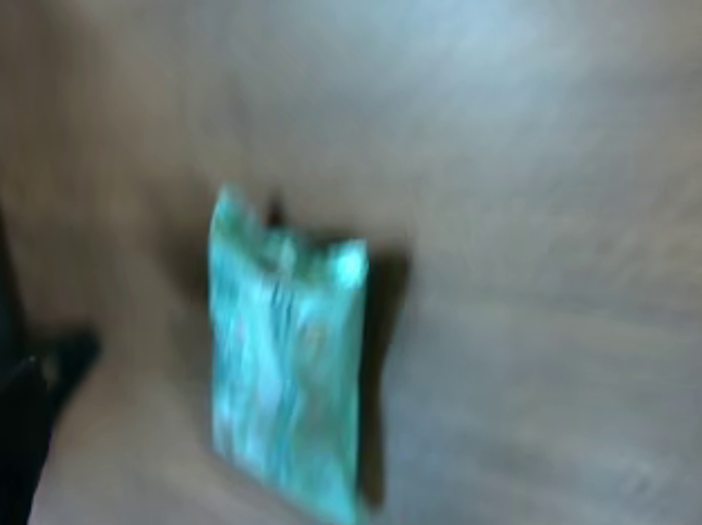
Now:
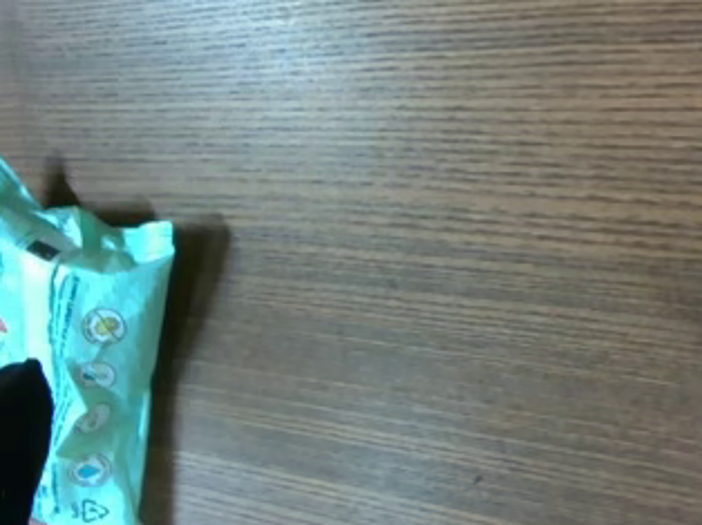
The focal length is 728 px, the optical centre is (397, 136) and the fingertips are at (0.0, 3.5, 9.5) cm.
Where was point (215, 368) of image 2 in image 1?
[408, 372]
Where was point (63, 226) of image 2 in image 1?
[281, 247]
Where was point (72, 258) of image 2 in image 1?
[288, 276]
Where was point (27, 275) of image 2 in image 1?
[256, 291]
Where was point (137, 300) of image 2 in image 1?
[340, 311]
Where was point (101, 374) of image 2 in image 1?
[318, 375]
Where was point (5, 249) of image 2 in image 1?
[238, 268]
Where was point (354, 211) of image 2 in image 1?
[516, 235]
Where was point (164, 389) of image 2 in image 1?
[370, 389]
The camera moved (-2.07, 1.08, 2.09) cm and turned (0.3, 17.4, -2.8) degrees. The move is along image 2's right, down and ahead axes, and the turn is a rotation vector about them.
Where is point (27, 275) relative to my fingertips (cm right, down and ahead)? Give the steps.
Same point in image 1: (256, 291)
Lens distortion: small
With the camera's turn undone = (256, 291) rotated by (-0.3, -17.4, 2.8) degrees = (-5, 300)
Parallax in x = -5 - 27 = -32 px
Pixels from centre = -5 - 397 = -402 px
Depth = (focal length * move right - pixels from centre * move ahead) / parallax = (728 * (-2.07) - (-402) * 2.09) / (-32) = (-1506.96 - (-840.18)) / (-32) = -666.78 / (-32) = 20.8 cm
Right of the camera = (x - centre x) * depth / focal length = (27 - 397) * 20.8 / 728 = -10.6 cm
Down from the camera = (y - centre y) * depth / focal length = (275 - 136) * 20.8 / 728 = 4.0 cm
From the fingertips = (right, down, depth) - fingertips = (-10.6, 4.0, 20.8) - (0.0, 3.5, 9.5) = (-10.6, 0.5, 11.3) cm
Between the fingers? no
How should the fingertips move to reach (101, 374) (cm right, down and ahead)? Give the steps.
Same point in image 1: (318, 375)
Lens distortion: small
With the camera's turn undone = (318, 375) rotated by (-0.3, -17.4, 2.8) degrees = (65, 390)
Parallax in x = 65 - 101 = -36 px
Pixels from centre = 65 - 397 = -332 px
Depth = (focal length * move right - pixels from centre * move ahead) / parallax = (728 * (-2.07) - (-332) * 2.09) / (-36) = (-1506.96 - (-693.88)) / (-36) = -813.08 / (-36) = 22.6 cm
Right of the camera = (x - centre x) * depth / focal length = (101 - 397) * 22.6 / 728 = -9.2 cm
Down from the camera = (y - centre y) * depth / focal length = (374 - 136) * 22.6 / 728 = 7.4 cm
From the fingertips = (right, down, depth) - fingertips = (-9.2, 7.4, 22.6) - (0.0, 3.5, 9.5) = (-9.2, 3.9, 13.1) cm
Between the fingers? no
